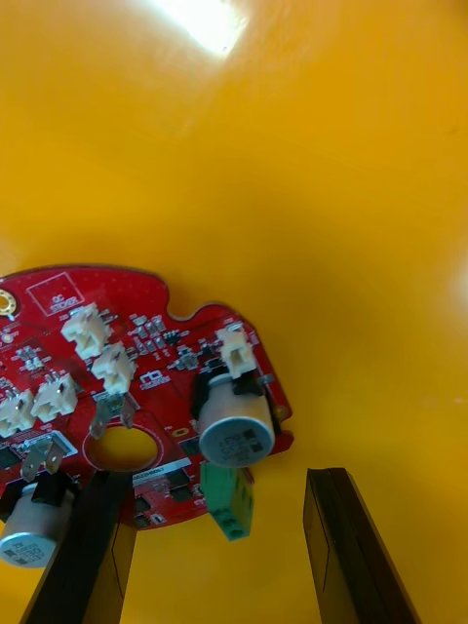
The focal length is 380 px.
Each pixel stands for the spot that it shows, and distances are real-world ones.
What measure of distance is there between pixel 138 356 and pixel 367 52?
7.9 centimetres

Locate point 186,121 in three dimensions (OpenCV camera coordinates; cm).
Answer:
(-0.8, -3.8, 7.9)

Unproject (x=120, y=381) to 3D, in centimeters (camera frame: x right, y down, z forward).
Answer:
(-2.3, 1.7, 8.3)

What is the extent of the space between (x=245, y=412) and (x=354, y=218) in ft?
0.162

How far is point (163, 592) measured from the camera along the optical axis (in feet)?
0.443

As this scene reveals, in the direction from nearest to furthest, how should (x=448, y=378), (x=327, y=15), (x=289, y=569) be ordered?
(x=327, y=15) < (x=448, y=378) < (x=289, y=569)

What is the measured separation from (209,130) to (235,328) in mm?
42

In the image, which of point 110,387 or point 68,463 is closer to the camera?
point 110,387

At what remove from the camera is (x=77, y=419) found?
9.5 centimetres

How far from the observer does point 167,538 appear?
0.410 feet

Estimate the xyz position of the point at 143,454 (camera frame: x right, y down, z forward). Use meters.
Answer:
(-0.022, 0.042, 0.106)

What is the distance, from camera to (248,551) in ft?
0.417

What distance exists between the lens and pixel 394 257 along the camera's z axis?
9.0cm

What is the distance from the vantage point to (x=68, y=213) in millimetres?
86

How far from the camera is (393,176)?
0.083 meters

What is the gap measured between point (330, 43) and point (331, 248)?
0.041 meters

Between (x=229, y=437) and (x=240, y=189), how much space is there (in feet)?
0.174

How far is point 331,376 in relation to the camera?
10.2 cm

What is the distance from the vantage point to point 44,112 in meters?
0.079

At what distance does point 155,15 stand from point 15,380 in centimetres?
8.3

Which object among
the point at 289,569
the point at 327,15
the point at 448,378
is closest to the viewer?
the point at 327,15

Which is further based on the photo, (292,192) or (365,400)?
(365,400)

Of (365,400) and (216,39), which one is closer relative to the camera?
(216,39)
